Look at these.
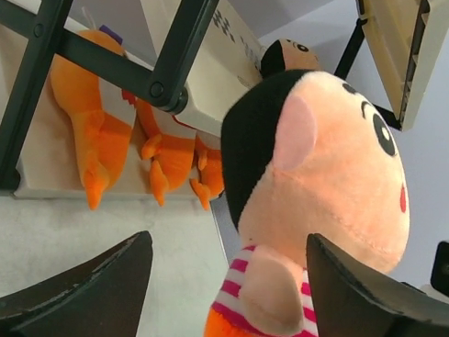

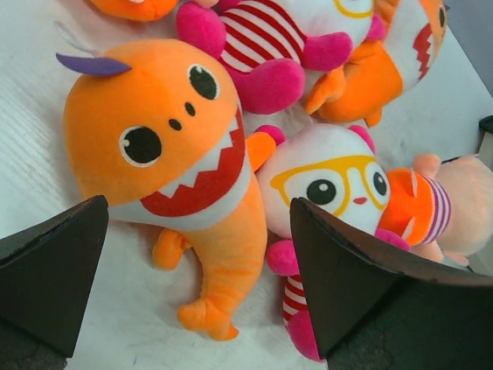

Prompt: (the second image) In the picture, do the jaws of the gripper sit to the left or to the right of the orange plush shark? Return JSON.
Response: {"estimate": "left"}

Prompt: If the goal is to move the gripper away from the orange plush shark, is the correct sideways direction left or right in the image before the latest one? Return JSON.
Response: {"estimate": "right"}

